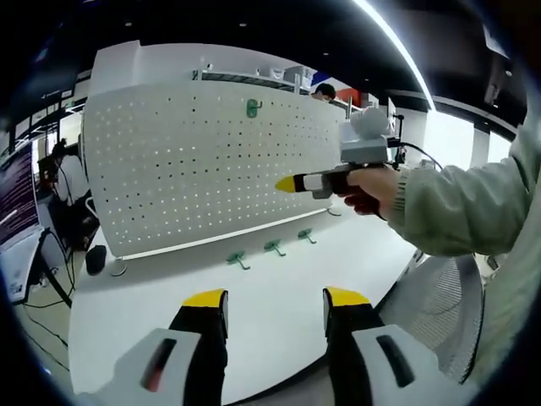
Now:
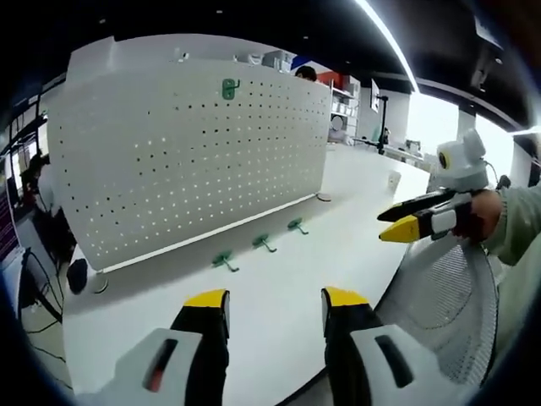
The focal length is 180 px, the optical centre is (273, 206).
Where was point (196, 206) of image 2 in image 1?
[217, 210]
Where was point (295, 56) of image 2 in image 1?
[315, 72]
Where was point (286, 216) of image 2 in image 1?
[298, 226]
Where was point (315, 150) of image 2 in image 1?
[329, 167]
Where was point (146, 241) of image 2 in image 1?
[168, 236]
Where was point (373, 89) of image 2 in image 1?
[389, 107]
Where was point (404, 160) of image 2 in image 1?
hidden
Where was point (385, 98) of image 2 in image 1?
[401, 117]
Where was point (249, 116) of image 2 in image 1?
[269, 133]
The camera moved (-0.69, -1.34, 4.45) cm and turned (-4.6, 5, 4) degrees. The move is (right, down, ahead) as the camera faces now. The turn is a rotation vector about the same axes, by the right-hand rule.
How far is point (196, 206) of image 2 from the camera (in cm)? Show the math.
In image 1: (217, 210)
Lens distortion: small
With the camera's turn undone = (217, 210) rotated by (4.6, -5, -4) degrees = (199, 200)
Shift in y = 200 - 206 = -6 px, too small to triangulate
Depth by eye: about 34.6 cm
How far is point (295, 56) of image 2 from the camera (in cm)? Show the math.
In image 1: (315, 72)
Lens distortion: too large to triangulate
Depth by eye: about 287.6 cm
